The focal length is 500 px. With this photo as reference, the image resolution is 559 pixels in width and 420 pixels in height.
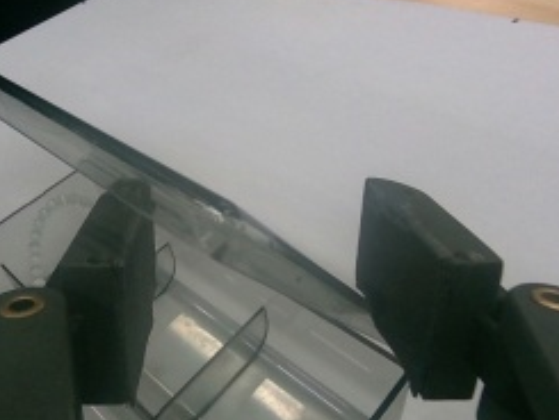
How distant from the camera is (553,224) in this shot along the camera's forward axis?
0.809 ft

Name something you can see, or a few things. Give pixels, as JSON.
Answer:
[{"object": "lid", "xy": [23, 117]}]

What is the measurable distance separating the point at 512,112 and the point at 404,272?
0.833ft

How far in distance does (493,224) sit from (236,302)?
12.9 cm

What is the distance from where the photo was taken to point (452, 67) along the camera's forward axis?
34.6 cm

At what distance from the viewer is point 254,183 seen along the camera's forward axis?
283 mm

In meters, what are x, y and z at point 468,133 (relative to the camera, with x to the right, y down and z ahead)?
(0.106, -0.043, 0.296)

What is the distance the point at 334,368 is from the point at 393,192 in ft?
0.39

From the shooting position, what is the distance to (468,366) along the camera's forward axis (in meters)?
0.08

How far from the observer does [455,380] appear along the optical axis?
81 mm

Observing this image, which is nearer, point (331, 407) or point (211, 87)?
point (331, 407)

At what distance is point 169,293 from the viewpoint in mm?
229

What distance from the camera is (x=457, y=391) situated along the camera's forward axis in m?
0.08

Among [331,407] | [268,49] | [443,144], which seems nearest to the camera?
[331,407]

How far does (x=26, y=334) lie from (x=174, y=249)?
188mm

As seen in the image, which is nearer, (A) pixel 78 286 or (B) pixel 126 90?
(A) pixel 78 286

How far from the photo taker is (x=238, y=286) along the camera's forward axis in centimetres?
22.8

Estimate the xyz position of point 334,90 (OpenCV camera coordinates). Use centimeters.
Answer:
(3.6, -8.1, 34.3)
